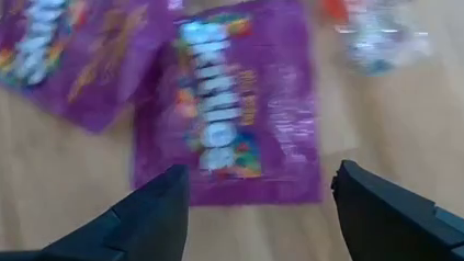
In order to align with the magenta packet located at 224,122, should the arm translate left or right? I'm going with left.
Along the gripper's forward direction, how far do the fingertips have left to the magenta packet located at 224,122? 3.0 cm or so.
